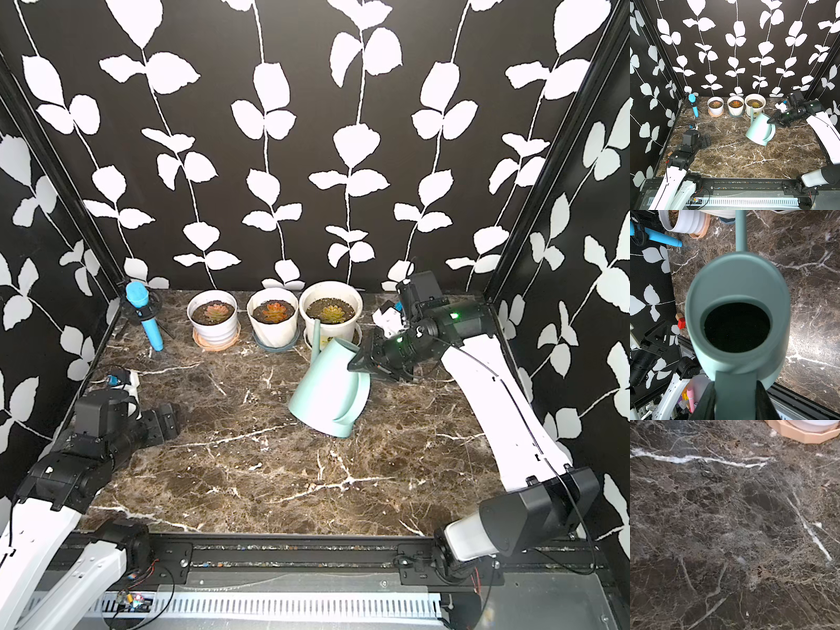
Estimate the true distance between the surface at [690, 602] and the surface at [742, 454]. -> ~17.4cm
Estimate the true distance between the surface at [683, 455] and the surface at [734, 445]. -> ~6.0cm
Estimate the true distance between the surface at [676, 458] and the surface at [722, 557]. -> ~12.1cm
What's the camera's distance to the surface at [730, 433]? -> ~35.6cm
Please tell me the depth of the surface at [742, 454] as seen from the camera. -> ~34.5cm
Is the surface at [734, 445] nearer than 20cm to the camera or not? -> Nope
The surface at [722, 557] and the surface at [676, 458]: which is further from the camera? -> The surface at [676, 458]
